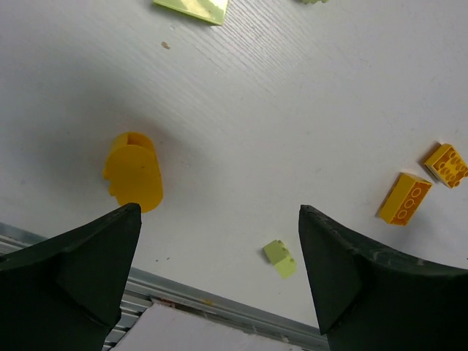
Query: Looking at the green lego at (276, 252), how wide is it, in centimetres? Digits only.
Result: 2.3
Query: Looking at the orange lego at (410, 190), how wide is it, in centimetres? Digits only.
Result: 3.9
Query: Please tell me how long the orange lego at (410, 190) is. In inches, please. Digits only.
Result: 2.6
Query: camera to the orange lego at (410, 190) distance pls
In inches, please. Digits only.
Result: 13.5
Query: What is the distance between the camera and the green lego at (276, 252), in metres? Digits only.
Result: 0.334
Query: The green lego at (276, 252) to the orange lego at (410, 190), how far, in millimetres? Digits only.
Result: 178
